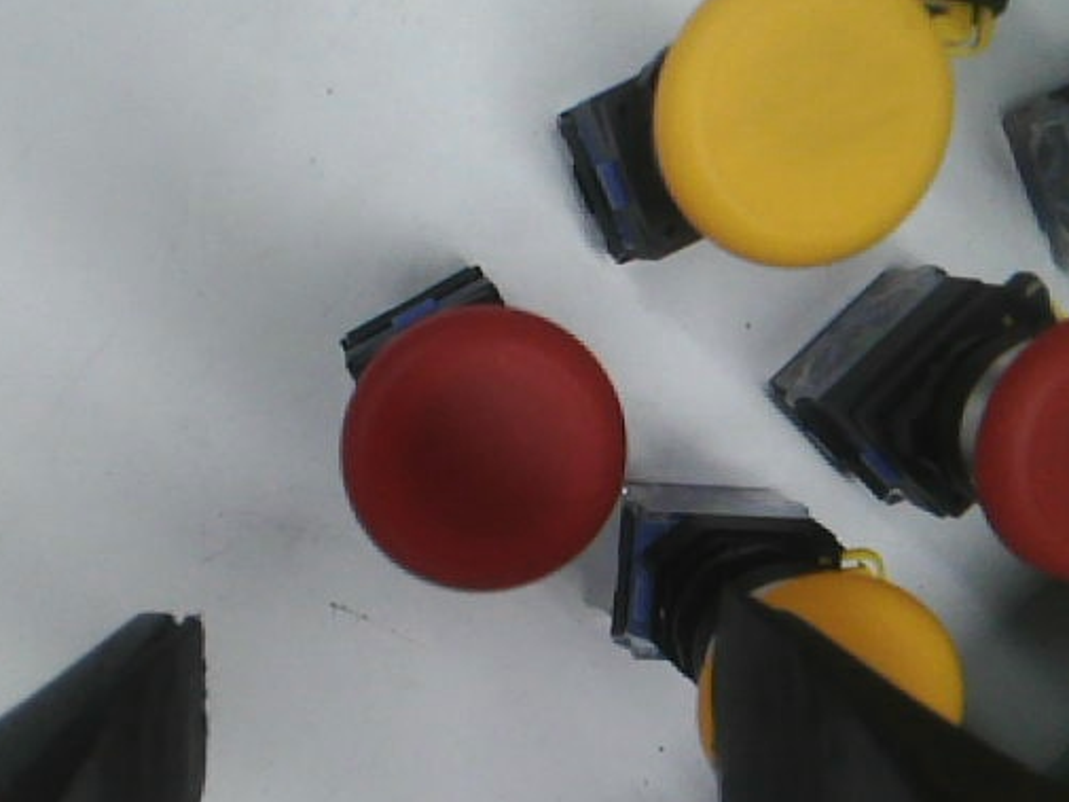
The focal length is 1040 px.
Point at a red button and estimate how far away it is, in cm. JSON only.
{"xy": [485, 417], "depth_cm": 13.6}
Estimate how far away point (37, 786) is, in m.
0.08
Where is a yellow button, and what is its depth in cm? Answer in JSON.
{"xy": [805, 89], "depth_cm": 13.1}
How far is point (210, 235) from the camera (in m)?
0.20
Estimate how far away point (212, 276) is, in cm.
20.4
